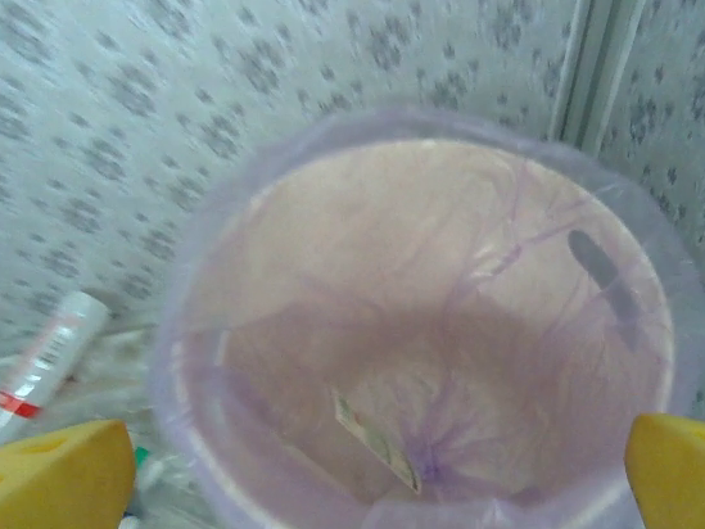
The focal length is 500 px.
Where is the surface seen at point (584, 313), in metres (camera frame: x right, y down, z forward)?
(0.146, 0.031, 0.309)

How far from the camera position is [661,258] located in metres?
0.255

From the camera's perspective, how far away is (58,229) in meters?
0.560

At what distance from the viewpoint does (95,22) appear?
40.1 cm

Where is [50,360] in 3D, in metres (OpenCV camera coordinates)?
(-0.341, 0.108, 0.582)

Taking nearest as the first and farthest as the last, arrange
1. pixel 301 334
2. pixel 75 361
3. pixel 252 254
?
pixel 252 254 < pixel 301 334 < pixel 75 361

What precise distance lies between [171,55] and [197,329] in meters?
0.257

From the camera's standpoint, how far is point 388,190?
355 millimetres

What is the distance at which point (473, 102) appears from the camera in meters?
0.509

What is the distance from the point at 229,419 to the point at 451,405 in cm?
31.7

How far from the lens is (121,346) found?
640mm

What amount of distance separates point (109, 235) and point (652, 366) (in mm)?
548

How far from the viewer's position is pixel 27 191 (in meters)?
0.517

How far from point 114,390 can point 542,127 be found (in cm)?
57.9

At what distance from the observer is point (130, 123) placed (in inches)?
18.69

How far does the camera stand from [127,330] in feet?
2.145

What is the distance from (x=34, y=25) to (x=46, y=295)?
357 mm

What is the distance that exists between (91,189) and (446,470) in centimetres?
45.8

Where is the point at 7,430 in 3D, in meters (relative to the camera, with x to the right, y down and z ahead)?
(-0.377, 0.181, 0.565)

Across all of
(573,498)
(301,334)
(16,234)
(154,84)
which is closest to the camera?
(573,498)

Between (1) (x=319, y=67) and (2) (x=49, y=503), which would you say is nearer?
(2) (x=49, y=503)

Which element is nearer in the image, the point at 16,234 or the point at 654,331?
the point at 654,331

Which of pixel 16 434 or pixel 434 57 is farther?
pixel 16 434
